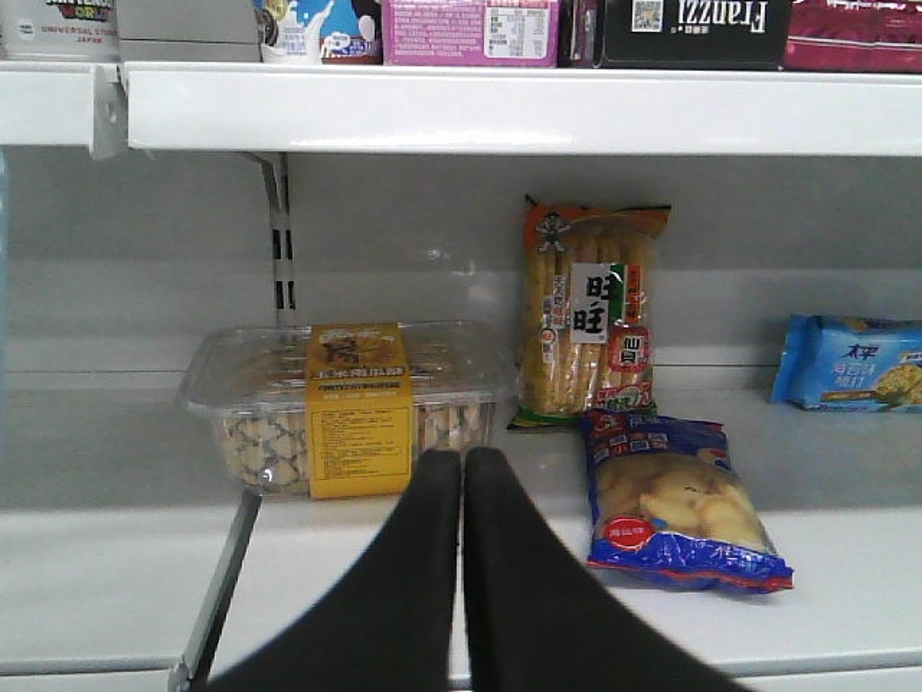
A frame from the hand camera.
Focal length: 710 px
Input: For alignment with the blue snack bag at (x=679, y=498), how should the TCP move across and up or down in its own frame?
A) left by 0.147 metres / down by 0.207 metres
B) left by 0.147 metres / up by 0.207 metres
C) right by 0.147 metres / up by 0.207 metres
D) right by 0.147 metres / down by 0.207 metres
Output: D) right by 0.147 metres / down by 0.207 metres
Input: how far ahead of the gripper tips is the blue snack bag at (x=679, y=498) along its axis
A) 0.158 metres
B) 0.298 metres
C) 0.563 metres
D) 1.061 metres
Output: B) 0.298 metres
